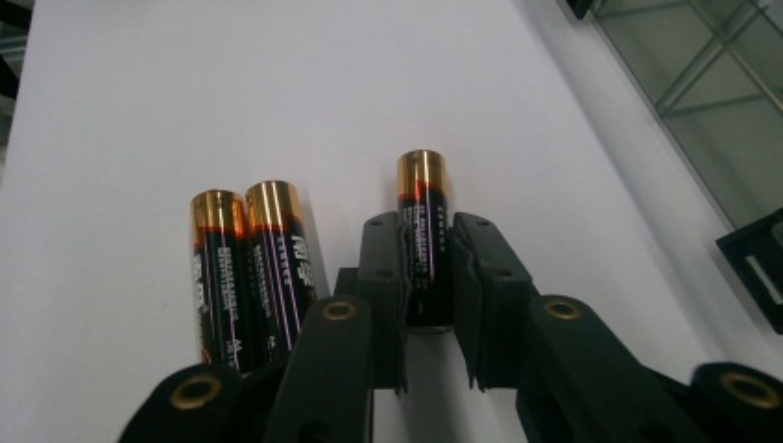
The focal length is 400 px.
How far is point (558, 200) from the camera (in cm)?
12.3
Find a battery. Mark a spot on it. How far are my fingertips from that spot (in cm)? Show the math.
Where the fingertips would meet: pixel (422, 245), depth ~ 11.2 cm
Battery: pixel (283, 285), depth ~ 9.7 cm
Ahead = object depth - fingertip depth = 9.7 - 11.2 = -1.5 cm
Right of the fingertips ~ -3.5 cm
Down from the fingertips ~ 0.9 cm
Straight-line distance = sqrt(ahead**2 + right**2 + down**2) = sqrt((-1.5)**2 + (-3.5)**2 + 0.9**2) = 3.9 cm
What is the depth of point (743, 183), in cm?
10.9
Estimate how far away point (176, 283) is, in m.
0.112
